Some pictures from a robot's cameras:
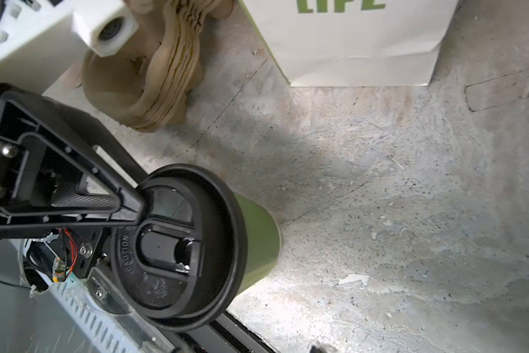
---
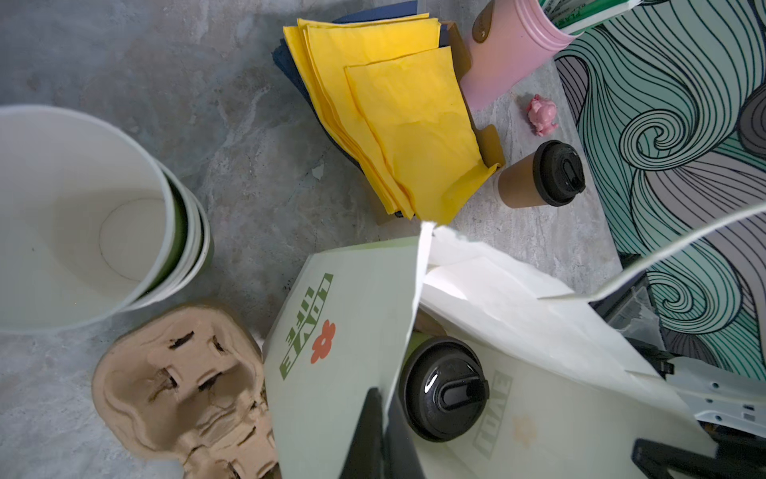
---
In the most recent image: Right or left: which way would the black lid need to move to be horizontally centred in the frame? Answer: Left
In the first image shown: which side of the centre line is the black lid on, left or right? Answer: Left
